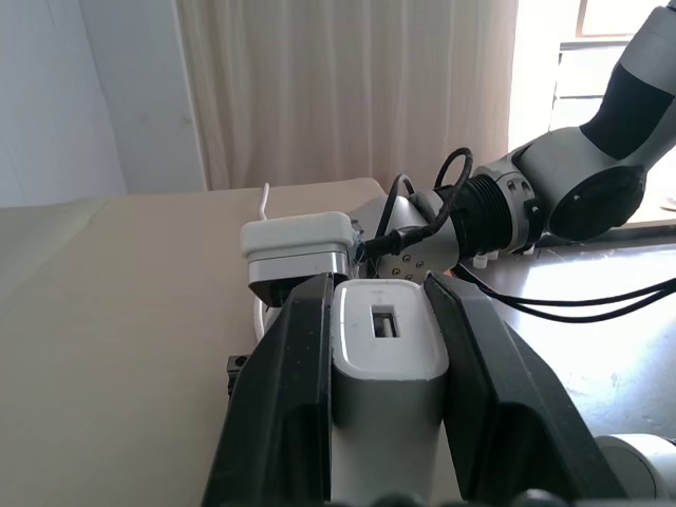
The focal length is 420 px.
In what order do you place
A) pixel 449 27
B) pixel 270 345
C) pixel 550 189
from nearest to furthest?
pixel 270 345
pixel 550 189
pixel 449 27

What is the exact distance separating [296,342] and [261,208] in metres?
0.53

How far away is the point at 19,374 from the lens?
0.29 meters

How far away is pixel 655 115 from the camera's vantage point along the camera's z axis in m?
0.24

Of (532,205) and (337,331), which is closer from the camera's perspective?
(337,331)

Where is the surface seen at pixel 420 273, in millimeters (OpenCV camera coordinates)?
(55, 12, 277)

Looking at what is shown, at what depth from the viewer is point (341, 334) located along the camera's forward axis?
3.14 inches

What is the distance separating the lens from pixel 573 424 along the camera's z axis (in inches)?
2.39

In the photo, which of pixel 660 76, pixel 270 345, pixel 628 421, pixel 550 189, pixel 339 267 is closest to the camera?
pixel 270 345

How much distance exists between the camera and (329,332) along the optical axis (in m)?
0.07

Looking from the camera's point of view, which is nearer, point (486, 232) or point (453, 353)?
point (453, 353)

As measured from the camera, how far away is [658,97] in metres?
0.23

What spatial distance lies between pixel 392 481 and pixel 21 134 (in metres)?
1.17

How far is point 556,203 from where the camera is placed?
0.27 metres

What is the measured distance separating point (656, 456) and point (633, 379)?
105.6 cm

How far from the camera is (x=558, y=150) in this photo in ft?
0.93

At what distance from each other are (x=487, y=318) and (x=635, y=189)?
0.823ft

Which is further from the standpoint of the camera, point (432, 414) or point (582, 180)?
point (582, 180)

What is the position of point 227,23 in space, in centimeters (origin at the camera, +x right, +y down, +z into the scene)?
(-35.0, -74.1, 132.4)

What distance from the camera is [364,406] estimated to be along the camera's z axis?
74 mm

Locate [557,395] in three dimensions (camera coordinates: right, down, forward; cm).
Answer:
(3.3, 2.1, 6.3)

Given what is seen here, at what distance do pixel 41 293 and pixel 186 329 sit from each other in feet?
0.57

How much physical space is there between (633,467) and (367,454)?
328mm
